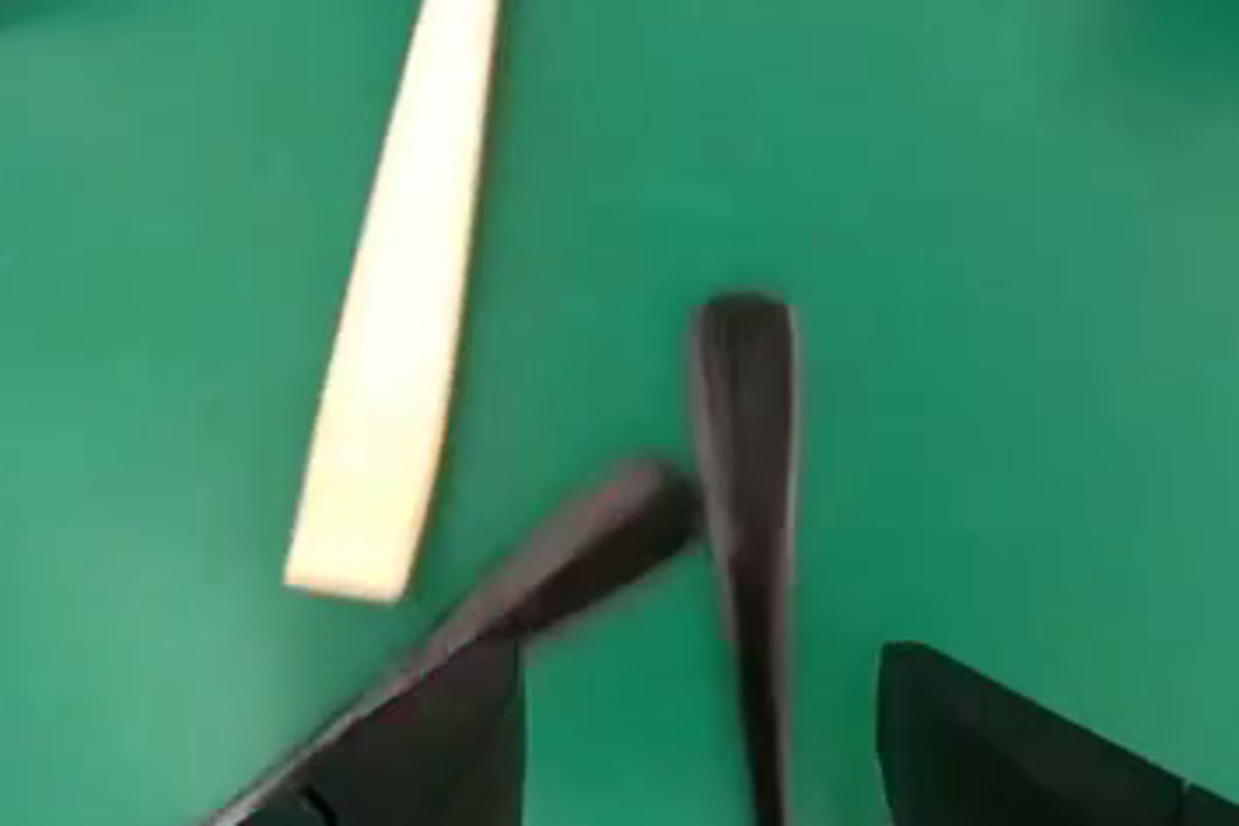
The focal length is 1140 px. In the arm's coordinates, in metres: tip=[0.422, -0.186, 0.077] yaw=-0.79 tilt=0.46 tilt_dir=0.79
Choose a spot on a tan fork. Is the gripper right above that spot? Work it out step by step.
Tan fork: pixel (404, 257)
Going straight down, the gripper lands at: (670, 667)
Error right in the image ~ -0.041 m
Error up in the image ~ 0.064 m
Image right, in the arm's axes = (cos(yaw), sin(yaw)) = (cos(-0.79), sin(-0.79)) = (0.704, -0.710)
Image up, in the arm's axes = (-sin(yaw), cos(yaw)) = (0.710, 0.704)
Move = error right * image right + error up * image up = -0.041 * (0.704, -0.710) + 0.064 * (0.710, 0.704) = (0.017, 0.074) m
Target = tip + move = (0.422, -0.186) + (0.017, 0.074) = (0.439, -0.112) m
Length of the move = sqrt(0.017**2 + 0.074**2) = 0.076 m
Lined up (within 0.02 m)? 0.076 >= 0.02, so no
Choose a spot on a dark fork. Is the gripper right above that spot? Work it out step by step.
Dark fork: pixel (747, 558)
Going straight down, the gripper lands at: (670, 667)
Error right in the image ~ 0.013 m
Error up in the image ~ 0.017 m
Image right, in the arm's axes = (cos(yaw), sin(yaw)) = (cos(-0.79), sin(-0.79)) = (0.704, -0.710)
Image up, in the arm's axes = (-sin(yaw), cos(yaw)) = (0.710, 0.704)
Move = error right * image right + error up * image up = 0.013 * (0.704, -0.710) + 0.017 * (0.710, 0.704) = (0.021, 0.003) m
Target = tip + move = (0.422, -0.186) + (0.021, 0.003) = (0.443, -0.183) m
Length of the move = sqrt(0.021**2 + 0.003**2) = 0.021 m
Lined up (within 0.02 m)? 0.021 >= 0.02, so no
